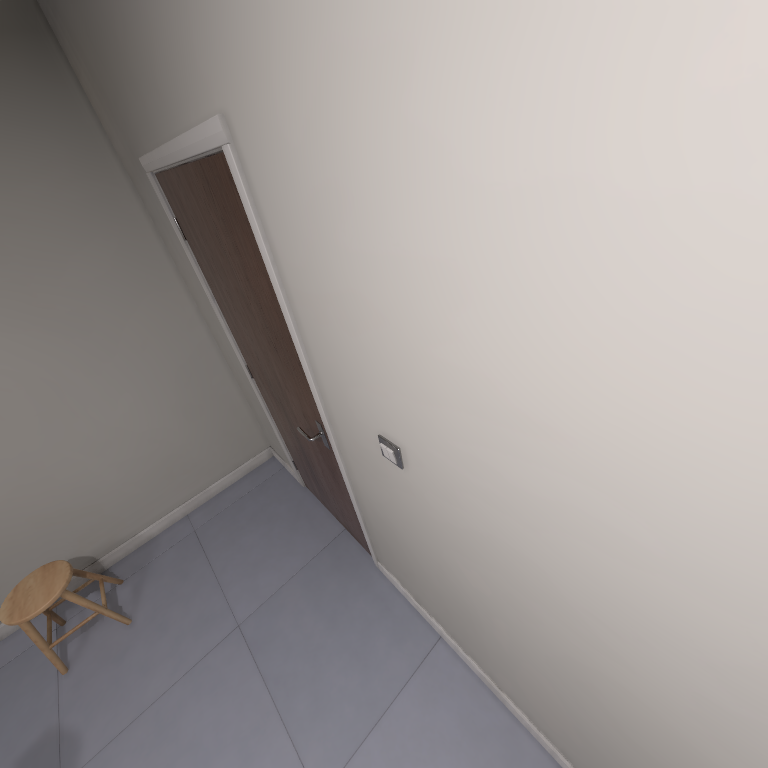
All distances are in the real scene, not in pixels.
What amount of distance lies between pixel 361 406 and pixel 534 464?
1.677ft

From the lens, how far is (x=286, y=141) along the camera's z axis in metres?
0.59

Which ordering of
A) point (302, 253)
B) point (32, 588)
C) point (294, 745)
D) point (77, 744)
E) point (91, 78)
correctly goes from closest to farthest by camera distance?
point (302, 253) → point (91, 78) → point (294, 745) → point (77, 744) → point (32, 588)

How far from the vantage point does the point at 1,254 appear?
142.2 centimetres

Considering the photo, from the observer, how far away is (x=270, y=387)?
1.67 metres

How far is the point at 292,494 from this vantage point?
7.915 ft

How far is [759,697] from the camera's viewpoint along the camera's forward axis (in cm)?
44.7

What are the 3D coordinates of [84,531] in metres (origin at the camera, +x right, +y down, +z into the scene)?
(-1.830, 0.901, 2.013)

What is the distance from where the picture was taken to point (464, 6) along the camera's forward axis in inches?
11.97

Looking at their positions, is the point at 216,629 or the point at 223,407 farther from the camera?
the point at 223,407

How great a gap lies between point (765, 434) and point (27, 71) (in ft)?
7.87

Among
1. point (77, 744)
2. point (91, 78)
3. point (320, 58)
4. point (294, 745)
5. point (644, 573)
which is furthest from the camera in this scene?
point (77, 744)

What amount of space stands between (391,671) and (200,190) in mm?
2077

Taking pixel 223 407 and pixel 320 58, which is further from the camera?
pixel 223 407

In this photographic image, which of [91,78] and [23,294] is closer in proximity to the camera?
[91,78]

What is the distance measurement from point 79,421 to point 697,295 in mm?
2484

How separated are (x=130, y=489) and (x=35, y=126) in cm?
190.2

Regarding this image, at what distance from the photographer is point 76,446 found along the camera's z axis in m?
1.84

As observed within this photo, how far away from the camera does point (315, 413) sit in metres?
1.32

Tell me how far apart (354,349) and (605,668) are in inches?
34.42

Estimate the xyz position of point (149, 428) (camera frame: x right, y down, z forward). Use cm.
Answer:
(-146.5, 27.8, 205.7)

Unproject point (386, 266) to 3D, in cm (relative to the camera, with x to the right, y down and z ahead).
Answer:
(0.4, -20.1, 56.3)

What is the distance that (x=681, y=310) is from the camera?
0.982 ft
